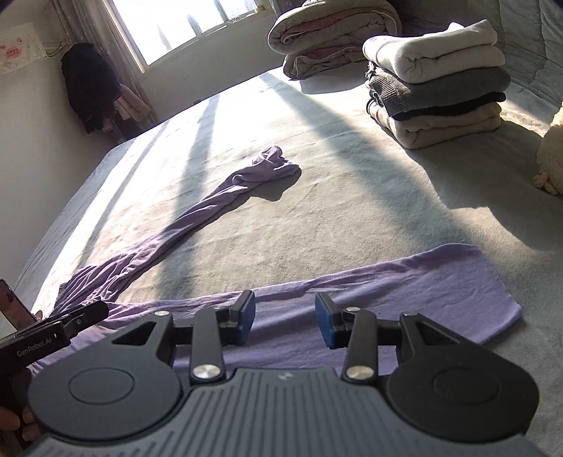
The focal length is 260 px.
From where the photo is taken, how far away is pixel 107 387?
41 millimetres

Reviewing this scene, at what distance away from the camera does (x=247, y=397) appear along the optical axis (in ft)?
0.151

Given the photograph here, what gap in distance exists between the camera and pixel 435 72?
9.32 inches

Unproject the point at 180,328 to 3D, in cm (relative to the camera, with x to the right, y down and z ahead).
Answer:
(-3.8, 3.5, 8.6)

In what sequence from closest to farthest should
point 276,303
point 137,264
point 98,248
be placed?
1. point 276,303
2. point 137,264
3. point 98,248

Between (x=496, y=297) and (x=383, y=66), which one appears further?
(x=383, y=66)

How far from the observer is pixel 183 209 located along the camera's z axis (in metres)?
0.451

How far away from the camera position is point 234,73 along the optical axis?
7.058ft

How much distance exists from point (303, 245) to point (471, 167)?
0.234 meters

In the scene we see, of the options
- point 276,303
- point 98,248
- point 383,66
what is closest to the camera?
point 276,303

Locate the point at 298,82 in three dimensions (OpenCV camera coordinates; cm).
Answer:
(5.4, -54.0, 82.1)

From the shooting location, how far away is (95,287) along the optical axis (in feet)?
1.278

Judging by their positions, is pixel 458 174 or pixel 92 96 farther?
pixel 92 96

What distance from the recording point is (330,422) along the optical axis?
1.55 inches

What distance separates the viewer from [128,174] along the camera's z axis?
858 millimetres

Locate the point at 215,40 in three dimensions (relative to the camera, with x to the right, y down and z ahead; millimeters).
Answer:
(-645, -1827, 1915)

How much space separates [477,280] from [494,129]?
283 millimetres

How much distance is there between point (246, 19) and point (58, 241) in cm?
232.6

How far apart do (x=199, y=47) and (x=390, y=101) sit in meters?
2.514

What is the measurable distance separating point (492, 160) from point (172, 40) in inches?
113.29

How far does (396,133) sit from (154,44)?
2857 mm

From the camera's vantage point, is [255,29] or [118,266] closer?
[118,266]

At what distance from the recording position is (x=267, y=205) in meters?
0.359
